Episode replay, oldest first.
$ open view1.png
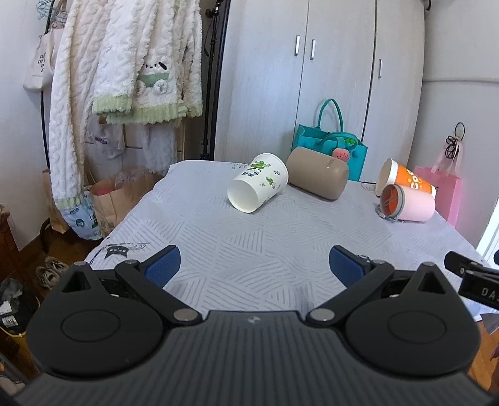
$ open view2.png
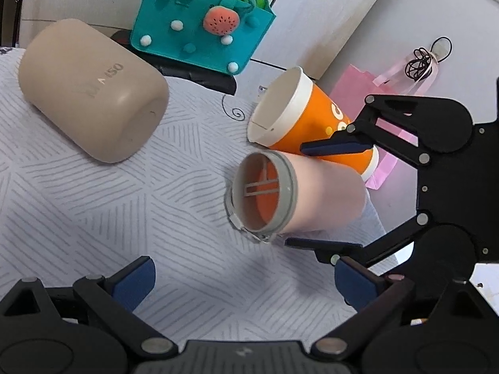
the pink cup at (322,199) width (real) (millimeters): 57
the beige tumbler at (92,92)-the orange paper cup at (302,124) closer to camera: beige tumbler
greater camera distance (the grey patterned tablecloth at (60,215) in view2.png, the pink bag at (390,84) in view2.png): pink bag
